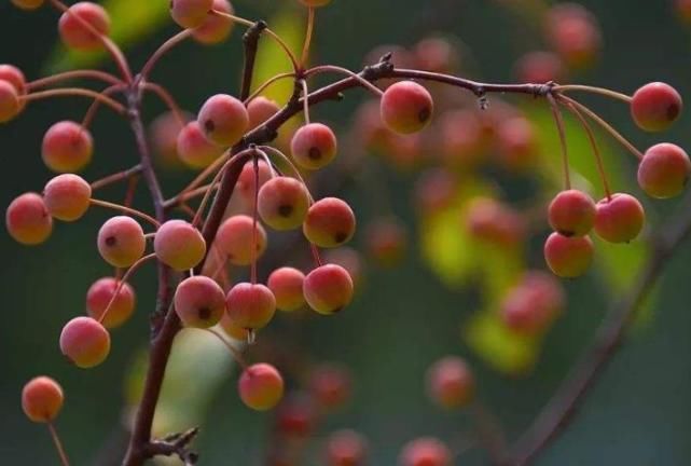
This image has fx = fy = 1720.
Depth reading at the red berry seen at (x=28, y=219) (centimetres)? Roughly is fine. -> 37cm
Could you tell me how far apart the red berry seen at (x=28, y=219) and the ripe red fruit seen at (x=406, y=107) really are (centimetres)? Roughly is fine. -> 9cm
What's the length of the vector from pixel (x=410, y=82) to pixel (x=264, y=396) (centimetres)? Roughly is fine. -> 8cm
